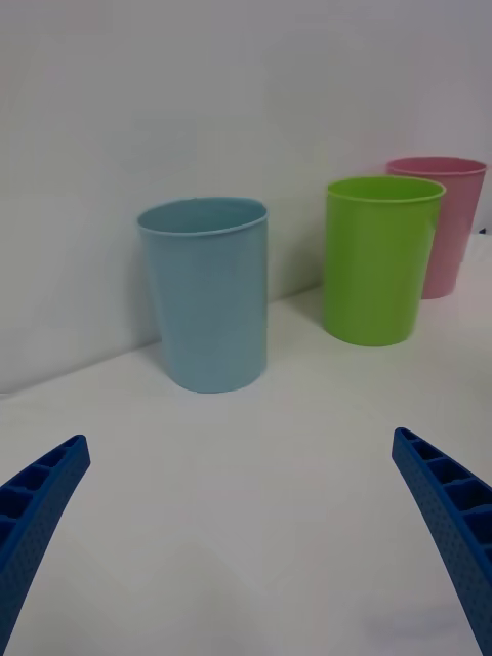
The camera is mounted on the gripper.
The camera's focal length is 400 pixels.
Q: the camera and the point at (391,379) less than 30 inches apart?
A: Yes.
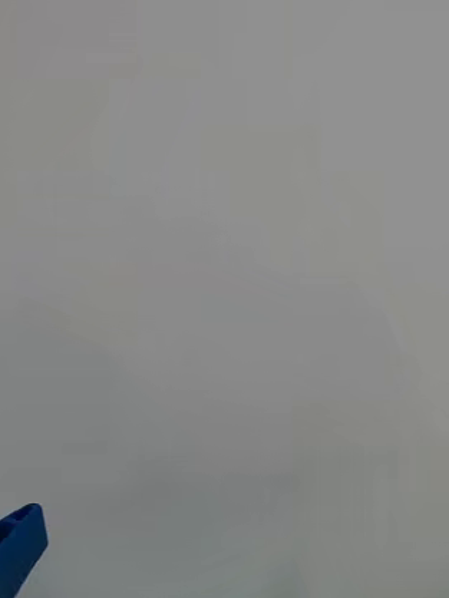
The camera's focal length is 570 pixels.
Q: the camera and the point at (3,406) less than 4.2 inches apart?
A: No.
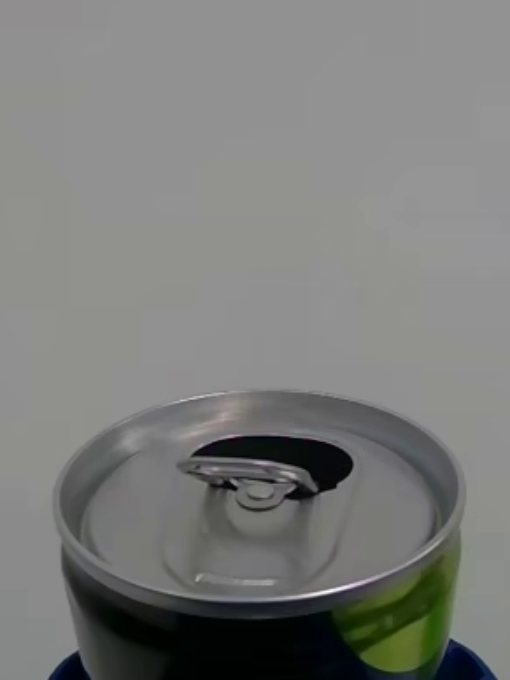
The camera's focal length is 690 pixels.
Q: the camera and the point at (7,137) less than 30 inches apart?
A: Yes.
